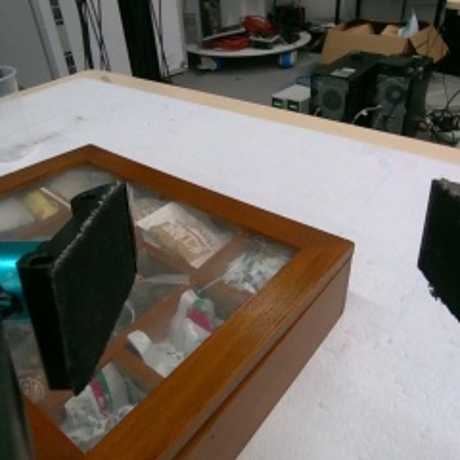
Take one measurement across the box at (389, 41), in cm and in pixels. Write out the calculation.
Physical span ≈ 65.4 cm
Edge pixels: (326, 41), (441, 41)
Apparent span = 441 - 326 = 115 px
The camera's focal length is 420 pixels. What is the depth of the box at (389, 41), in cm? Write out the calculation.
Distance from the camera = focal length * physical span / apparent span = 420 * 65.4 / 115 = 238.9 cm
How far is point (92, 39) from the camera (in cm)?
128.7
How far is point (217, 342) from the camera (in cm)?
19.5
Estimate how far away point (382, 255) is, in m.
0.328
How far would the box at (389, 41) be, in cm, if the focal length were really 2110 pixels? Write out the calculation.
Distance from the camera = focal length * physical span / apparent span = 2110 * 65.4 / 115 = 1199.9 cm
